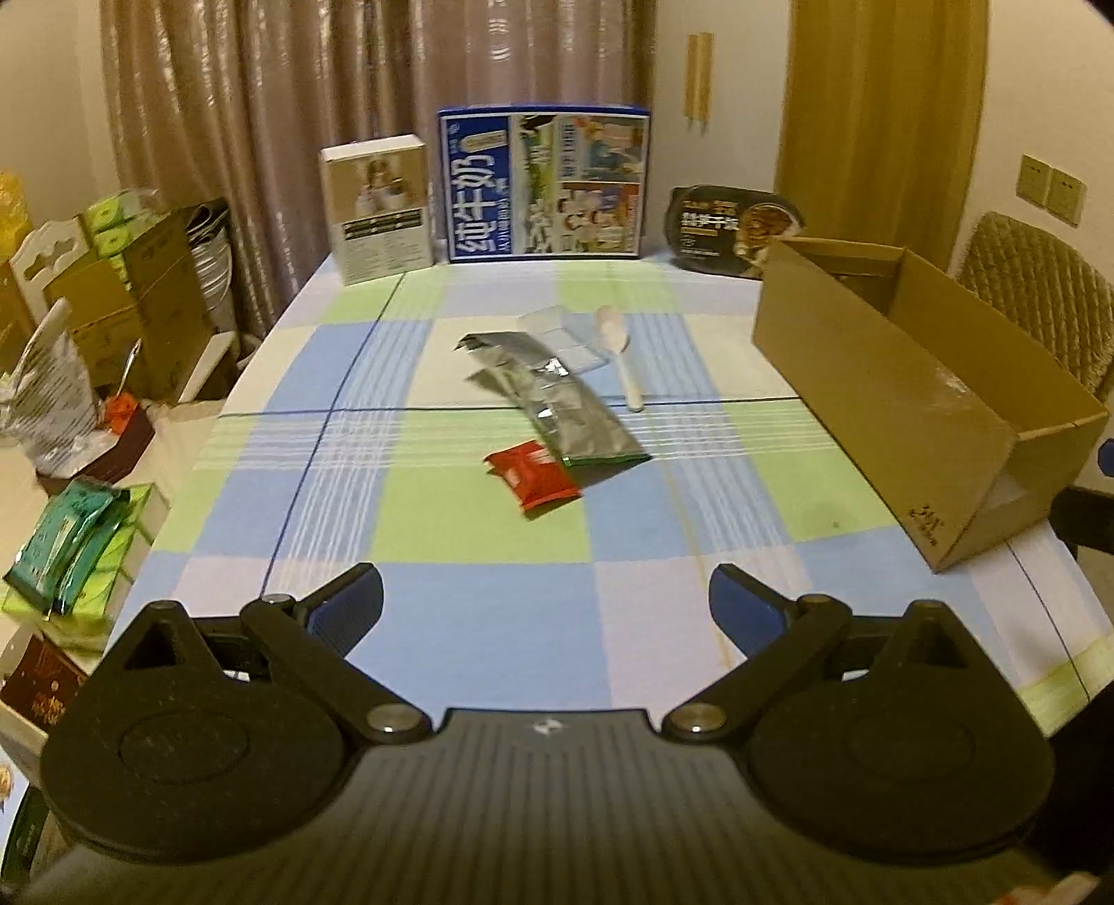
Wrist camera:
**open gripper how much for the red snack packet?**
0.054 meters

**Please report the distance between the lens and the silver foil pouch.**
0.385 meters

**Tell which is farther away: the red snack packet or the black meal tray.**
The black meal tray

**Depth estimate for the open cardboard box located at (899, 390), please.**
0.324 meters

**Identify whichever of the white spoon and the blue milk carton box located at (547, 185) lies farther from the camera.**
The blue milk carton box

